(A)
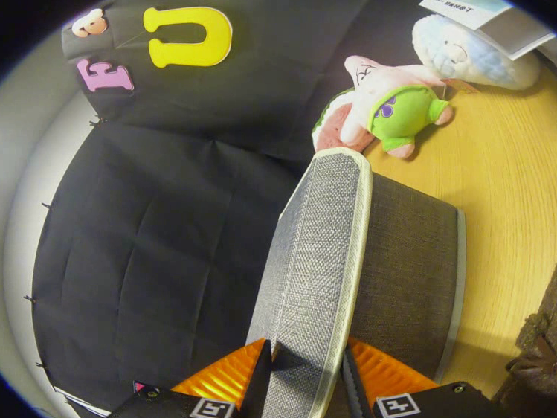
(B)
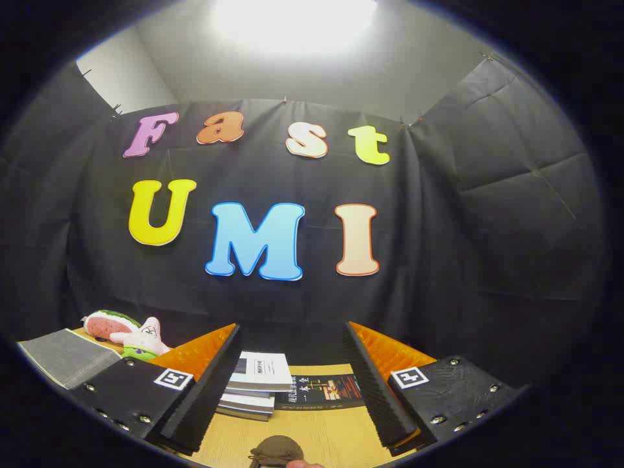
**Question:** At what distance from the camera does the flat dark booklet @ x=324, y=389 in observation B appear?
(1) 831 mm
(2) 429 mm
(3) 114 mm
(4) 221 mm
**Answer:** (2)

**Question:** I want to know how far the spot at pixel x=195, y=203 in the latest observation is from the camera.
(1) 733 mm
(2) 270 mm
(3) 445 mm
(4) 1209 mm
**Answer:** (1)

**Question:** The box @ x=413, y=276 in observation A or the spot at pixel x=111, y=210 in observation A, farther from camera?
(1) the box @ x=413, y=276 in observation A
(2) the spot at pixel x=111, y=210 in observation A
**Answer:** (2)

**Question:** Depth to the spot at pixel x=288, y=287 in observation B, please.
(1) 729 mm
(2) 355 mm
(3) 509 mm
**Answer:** (1)

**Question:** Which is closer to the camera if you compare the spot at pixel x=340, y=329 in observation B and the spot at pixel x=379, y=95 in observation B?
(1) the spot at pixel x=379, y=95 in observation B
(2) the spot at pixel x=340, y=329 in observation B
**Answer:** (2)

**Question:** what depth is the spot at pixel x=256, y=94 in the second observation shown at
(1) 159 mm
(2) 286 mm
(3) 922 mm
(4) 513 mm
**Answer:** (3)

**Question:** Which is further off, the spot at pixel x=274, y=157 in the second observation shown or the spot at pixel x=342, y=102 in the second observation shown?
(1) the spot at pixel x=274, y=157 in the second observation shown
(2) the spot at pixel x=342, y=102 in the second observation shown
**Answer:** (2)

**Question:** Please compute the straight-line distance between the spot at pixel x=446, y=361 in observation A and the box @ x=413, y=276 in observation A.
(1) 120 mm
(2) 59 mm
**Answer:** (1)

